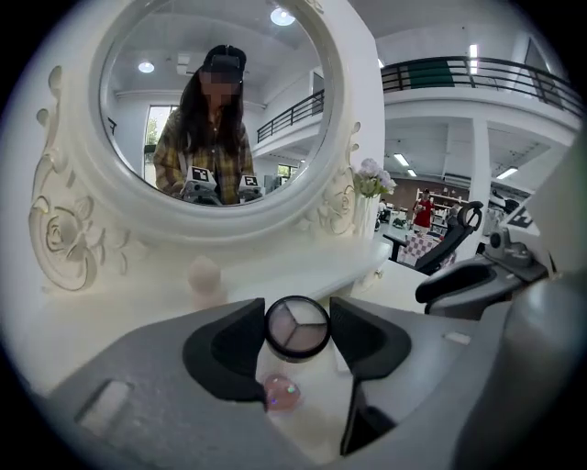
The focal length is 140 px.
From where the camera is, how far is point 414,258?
5.866 feet

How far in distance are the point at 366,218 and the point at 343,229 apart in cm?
11.6

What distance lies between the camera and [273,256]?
26.1 cm

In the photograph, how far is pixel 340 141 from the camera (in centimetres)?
27.4

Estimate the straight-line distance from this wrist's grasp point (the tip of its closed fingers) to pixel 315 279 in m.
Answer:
0.097

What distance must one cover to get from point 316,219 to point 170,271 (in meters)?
0.285

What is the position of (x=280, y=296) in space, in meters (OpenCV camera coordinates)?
(-0.019, 0.081, 0.164)

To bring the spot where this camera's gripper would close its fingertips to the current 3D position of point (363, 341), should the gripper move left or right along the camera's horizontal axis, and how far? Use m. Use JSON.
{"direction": "right", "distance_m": 0.027}

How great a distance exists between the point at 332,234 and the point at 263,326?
0.300 metres

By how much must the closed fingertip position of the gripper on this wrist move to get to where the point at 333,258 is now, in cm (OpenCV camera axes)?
(6.9, 0.1, 16.2)

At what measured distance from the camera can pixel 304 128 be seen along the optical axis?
3231 mm

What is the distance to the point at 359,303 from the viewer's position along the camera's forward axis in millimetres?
76

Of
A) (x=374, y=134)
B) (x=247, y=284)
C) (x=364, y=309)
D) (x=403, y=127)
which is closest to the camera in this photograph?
(x=364, y=309)

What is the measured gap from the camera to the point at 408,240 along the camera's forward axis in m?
1.809

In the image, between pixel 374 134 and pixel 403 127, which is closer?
pixel 374 134

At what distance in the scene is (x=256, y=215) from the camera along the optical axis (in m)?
0.201

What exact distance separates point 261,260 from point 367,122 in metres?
0.535

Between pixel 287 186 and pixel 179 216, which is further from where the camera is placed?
pixel 287 186

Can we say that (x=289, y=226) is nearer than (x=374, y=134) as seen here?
Yes

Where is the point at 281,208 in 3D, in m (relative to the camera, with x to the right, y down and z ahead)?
(-0.024, -0.037, 0.224)

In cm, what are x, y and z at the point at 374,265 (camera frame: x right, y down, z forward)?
(16.5, 7.2, 26.2)

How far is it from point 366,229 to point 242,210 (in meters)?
0.406

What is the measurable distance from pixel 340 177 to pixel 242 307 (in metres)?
0.331

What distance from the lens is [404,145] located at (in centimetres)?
261.6

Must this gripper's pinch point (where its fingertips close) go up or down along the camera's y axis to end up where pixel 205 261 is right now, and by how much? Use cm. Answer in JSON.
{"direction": "up", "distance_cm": 2.3}

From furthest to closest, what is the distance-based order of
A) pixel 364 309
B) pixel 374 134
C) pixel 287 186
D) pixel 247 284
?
pixel 374 134 → pixel 287 186 → pixel 247 284 → pixel 364 309

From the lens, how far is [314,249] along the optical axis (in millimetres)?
311
